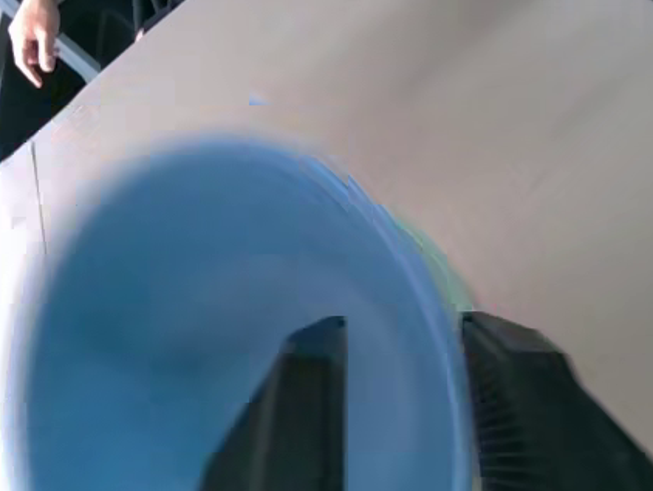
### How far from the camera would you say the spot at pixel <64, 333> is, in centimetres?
14.2 centimetres

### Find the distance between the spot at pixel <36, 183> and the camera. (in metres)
0.531 metres

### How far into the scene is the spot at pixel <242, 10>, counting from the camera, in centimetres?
47.7 centimetres

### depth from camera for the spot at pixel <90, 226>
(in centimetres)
13.5 centimetres

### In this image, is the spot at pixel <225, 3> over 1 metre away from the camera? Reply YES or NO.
NO

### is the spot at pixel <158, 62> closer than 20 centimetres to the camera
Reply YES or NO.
NO

